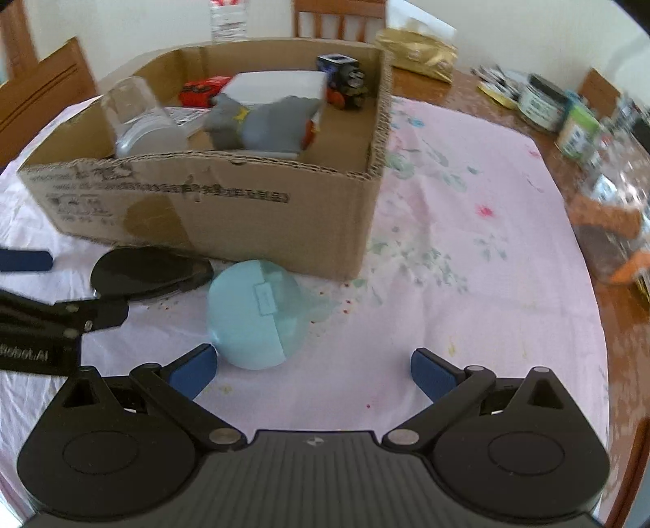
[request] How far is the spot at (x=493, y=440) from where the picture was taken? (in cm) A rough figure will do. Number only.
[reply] 5
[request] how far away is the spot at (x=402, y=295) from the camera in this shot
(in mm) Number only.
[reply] 171
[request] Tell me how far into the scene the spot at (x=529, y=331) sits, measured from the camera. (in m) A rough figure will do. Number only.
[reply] 0.16
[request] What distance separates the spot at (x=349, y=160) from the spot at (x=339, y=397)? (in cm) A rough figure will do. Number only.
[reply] 16
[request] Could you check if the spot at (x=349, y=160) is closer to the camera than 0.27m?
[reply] yes
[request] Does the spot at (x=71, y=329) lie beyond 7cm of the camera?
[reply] yes
